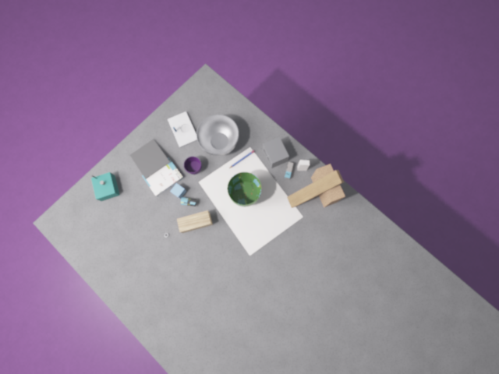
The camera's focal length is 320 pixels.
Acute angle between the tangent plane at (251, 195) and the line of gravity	90°
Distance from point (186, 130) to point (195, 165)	5.4 inches
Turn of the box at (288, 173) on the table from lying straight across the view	75°
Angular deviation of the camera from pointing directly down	13°
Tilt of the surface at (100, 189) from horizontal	0°
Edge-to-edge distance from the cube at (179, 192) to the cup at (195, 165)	2.1 inches
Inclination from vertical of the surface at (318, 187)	42°
